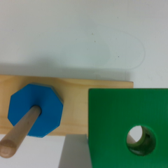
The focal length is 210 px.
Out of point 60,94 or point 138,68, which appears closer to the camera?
point 60,94

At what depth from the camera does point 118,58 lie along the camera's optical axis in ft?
1.088

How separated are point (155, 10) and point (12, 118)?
10.27 inches

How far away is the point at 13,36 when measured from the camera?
32.3 cm

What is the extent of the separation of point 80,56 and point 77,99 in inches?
2.66

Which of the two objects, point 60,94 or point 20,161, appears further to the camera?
point 20,161

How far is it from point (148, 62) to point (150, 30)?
0.049 metres

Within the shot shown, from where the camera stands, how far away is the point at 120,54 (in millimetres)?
332

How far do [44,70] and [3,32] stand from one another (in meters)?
0.082

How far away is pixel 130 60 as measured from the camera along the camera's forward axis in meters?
0.333

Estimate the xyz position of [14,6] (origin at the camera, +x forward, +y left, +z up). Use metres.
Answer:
(0.320, 0.103, 0.116)

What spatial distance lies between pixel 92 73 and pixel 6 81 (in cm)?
12.7

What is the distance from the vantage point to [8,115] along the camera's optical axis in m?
0.280

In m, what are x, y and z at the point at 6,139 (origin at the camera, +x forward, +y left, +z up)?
(0.155, 0.056, -0.040)

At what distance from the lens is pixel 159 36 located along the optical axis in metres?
0.333

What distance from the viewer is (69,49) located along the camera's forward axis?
0.328 m

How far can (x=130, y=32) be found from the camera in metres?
0.330

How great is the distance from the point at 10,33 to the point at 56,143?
181mm

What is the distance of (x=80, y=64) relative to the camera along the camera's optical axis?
32.9cm

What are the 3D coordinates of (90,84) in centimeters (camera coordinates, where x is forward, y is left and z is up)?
(31.3, -1.0, -0.1)
